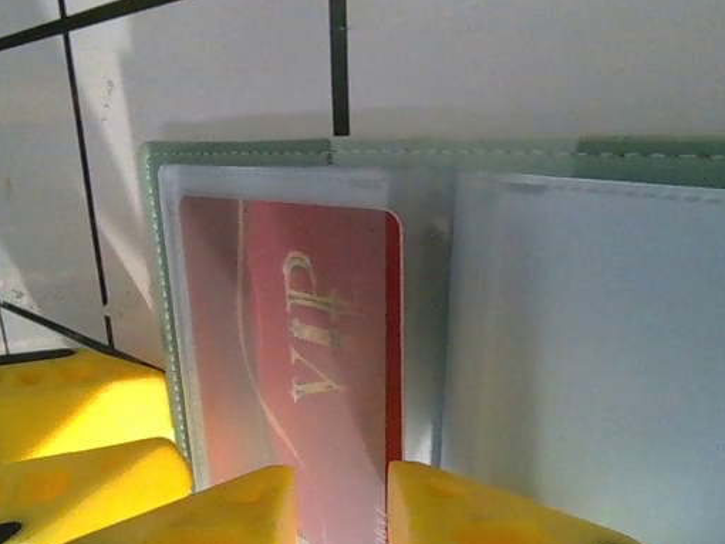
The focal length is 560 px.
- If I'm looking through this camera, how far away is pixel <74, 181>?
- 0.170 meters.
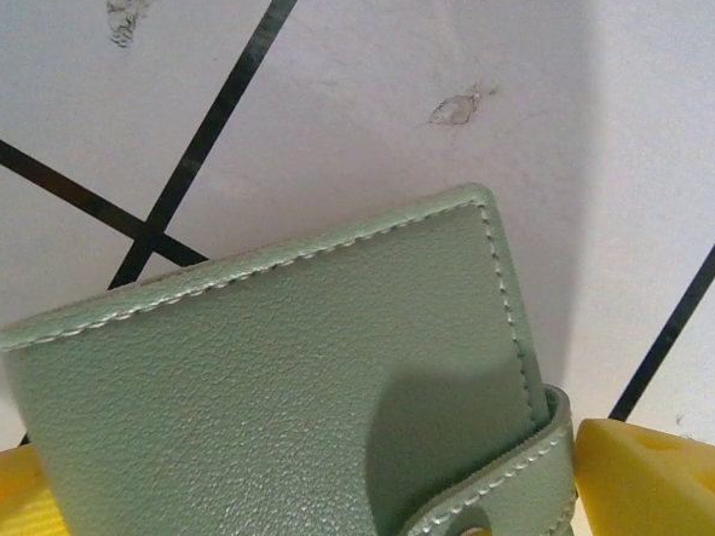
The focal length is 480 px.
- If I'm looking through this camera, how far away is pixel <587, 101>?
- 0.093 meters.
